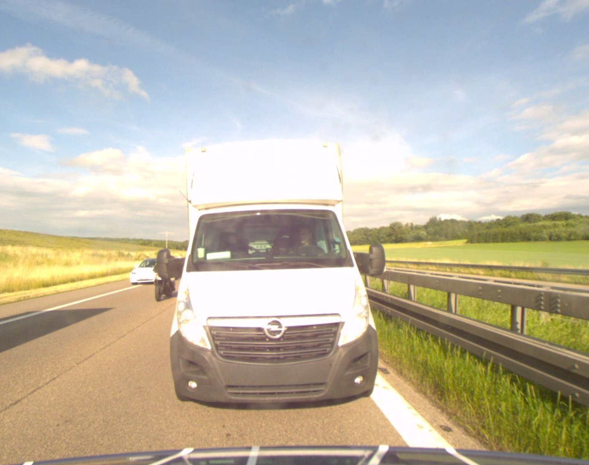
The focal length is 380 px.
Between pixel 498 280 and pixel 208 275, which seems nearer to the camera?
pixel 208 275

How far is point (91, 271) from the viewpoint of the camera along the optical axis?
2695 cm

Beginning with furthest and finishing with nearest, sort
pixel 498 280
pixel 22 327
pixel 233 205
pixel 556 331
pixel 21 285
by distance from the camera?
pixel 498 280, pixel 21 285, pixel 22 327, pixel 233 205, pixel 556 331

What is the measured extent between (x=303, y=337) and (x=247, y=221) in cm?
173

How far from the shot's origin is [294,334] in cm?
324

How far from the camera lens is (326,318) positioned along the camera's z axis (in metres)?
3.36

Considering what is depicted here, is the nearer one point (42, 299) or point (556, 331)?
point (556, 331)

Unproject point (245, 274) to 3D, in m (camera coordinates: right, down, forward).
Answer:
(-0.50, 0.41, 3.68)

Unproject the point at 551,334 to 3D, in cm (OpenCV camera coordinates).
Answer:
(203, 82, 322)

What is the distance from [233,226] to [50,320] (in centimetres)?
803

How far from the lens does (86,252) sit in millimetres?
61881

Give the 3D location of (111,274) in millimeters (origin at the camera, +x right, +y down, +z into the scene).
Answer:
(-15268, 3391, 29782)

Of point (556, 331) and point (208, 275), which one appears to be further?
point (208, 275)

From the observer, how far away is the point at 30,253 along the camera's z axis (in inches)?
1663

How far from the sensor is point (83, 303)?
12868mm

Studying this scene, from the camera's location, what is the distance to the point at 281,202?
458 centimetres

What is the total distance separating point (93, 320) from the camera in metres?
9.27

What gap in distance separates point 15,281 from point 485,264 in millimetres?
30298

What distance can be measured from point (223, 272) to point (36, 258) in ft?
146

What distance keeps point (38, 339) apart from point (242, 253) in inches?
211

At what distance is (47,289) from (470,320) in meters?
21.0

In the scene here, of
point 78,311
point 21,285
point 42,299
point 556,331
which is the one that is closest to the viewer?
point 556,331

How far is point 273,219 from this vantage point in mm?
4628
